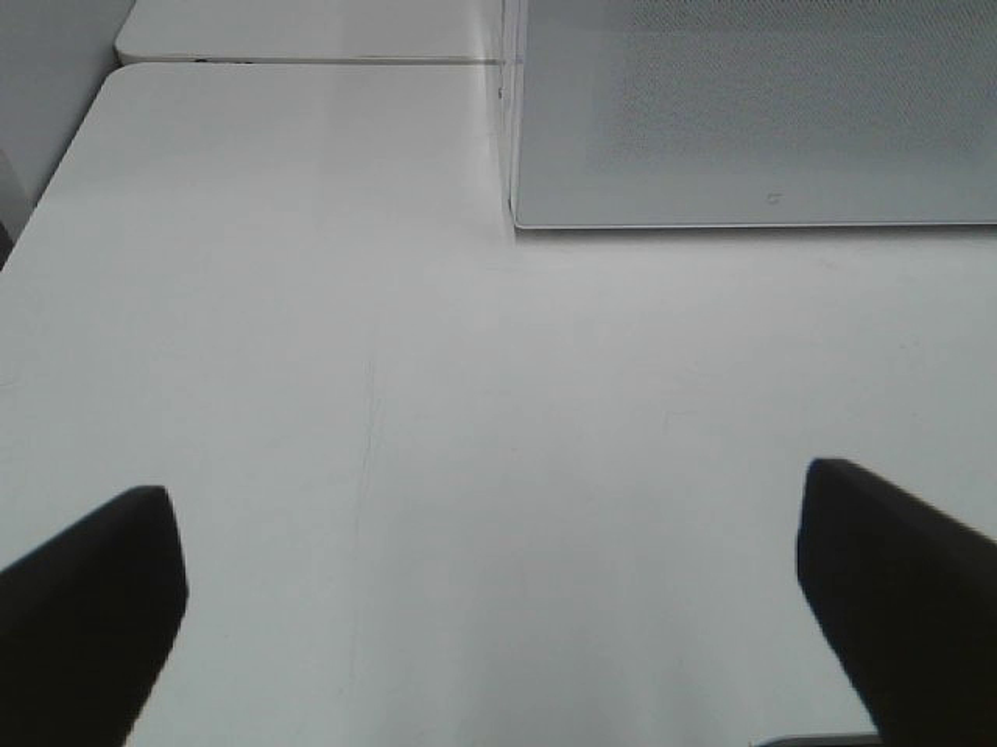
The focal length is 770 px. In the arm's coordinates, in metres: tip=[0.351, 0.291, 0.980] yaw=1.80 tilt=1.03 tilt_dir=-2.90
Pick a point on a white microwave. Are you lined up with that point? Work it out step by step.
White microwave: pixel (748, 126)
Where the gripper would land if it went straight down: below the picture
Error right in the picture ~ 0.154 m
Error up in the picture ~ 0.341 m
Picture right, in the arm's axes = (cos(yaw), sin(yaw)) = (cos(1.80), sin(1.80)) = (-0.227, 0.974)
Picture up, in the arm's axes = (-sin(yaw), cos(yaw)) = (-0.974, -0.227)
Move = error right * picture right + error up * picture up = 0.154 * (-0.227, 0.974) + 0.341 * (-0.974, -0.227) = (-0.367, 0.073) m
Goal = tip + move = (0.351, 0.291) + (-0.367, 0.073) = (-0.016, 0.364) m
Length of the move = sqrt((-0.367)**2 + 0.073**2) = 0.374 m
Lined up (within 0.02 m)? 0.374 >= 0.02, so no
